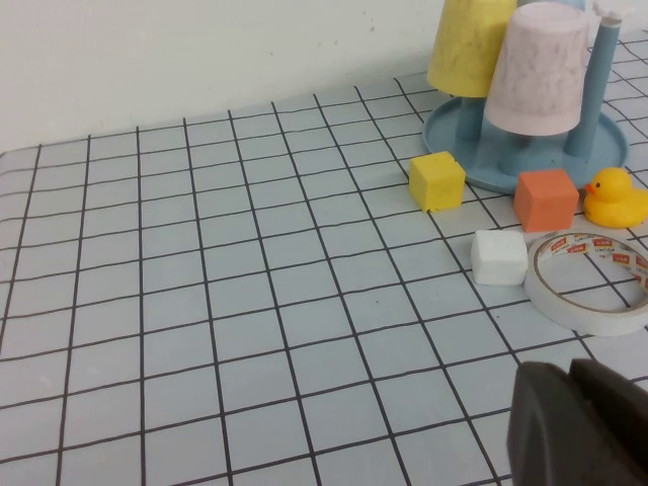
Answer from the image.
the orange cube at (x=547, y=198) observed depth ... 47.5 centimetres
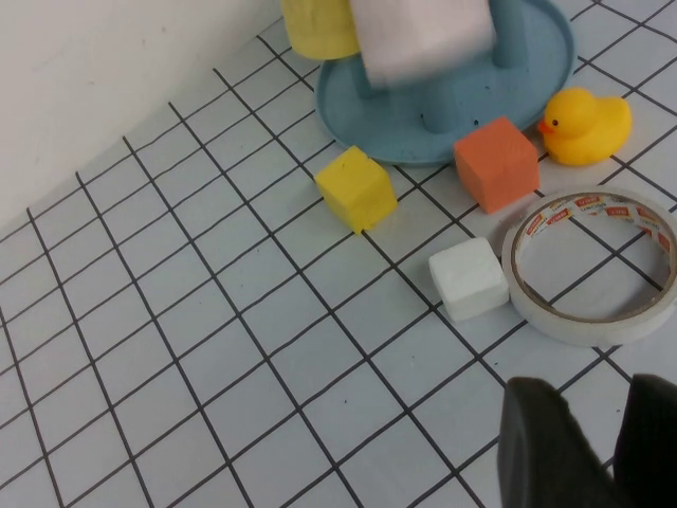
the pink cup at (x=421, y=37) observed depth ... 35.6 centimetres
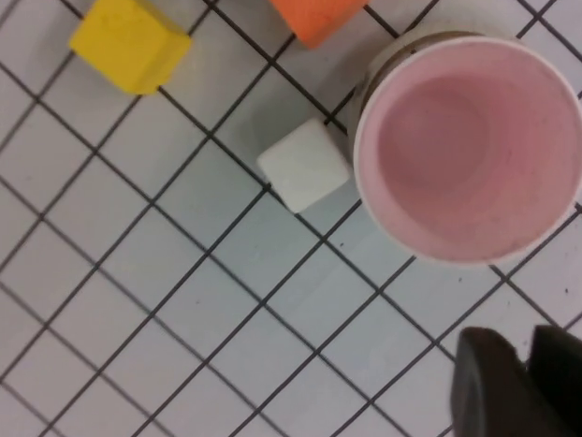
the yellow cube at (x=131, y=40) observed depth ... 25.9 centimetres
